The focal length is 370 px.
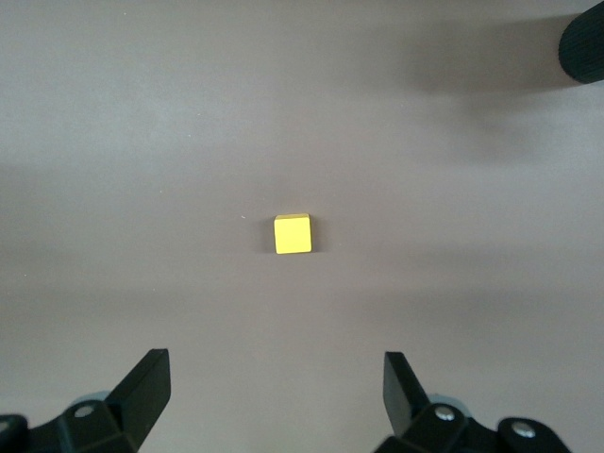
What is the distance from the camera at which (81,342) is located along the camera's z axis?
1.977 feet

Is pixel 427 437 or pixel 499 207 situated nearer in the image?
pixel 427 437

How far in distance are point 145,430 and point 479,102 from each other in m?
0.564

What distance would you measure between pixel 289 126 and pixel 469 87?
0.265 meters

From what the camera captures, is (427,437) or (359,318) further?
(359,318)

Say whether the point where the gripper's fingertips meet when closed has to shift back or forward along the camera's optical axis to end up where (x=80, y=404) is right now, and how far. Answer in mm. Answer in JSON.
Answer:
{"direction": "back", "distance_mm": 34}

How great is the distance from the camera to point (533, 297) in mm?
572

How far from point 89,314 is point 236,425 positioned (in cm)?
30.8

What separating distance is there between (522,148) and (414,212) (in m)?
0.181

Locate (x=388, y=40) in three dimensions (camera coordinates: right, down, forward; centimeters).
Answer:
(11.9, -26.6, 51.3)

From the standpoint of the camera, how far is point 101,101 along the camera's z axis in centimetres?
53.5

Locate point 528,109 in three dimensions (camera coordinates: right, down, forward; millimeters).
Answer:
(324, -172, 524)

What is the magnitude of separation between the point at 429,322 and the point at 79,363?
0.585 m

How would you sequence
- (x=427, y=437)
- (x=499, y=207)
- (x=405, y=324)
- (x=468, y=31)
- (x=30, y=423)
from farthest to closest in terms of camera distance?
(x=30, y=423)
(x=405, y=324)
(x=499, y=207)
(x=468, y=31)
(x=427, y=437)

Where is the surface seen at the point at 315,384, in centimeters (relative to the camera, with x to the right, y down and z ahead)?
(1.9, 26.1, 60.6)

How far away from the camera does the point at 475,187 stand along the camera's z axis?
54.5cm

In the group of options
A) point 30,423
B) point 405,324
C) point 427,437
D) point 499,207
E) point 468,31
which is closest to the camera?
point 427,437

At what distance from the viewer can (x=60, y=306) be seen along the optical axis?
59.2cm

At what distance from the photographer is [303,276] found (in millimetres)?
575

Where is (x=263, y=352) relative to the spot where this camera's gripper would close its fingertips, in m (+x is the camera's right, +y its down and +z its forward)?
(-0.056, 0.144, 0.434)

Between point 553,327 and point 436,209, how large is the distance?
27.6 centimetres

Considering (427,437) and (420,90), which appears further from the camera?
(420,90)

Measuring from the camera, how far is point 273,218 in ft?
1.839

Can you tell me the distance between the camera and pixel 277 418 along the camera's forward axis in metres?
0.618

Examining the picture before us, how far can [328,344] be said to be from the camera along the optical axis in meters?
0.593

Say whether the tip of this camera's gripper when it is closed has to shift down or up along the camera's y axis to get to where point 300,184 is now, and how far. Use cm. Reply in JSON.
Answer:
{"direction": "up", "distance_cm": 12.5}

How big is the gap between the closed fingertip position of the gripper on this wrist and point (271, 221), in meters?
0.405
